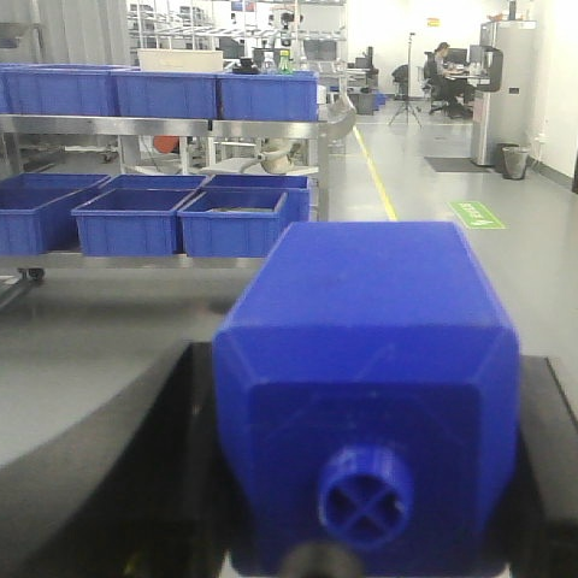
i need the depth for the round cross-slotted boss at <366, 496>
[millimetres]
78

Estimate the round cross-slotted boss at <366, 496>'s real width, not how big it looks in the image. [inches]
0.5

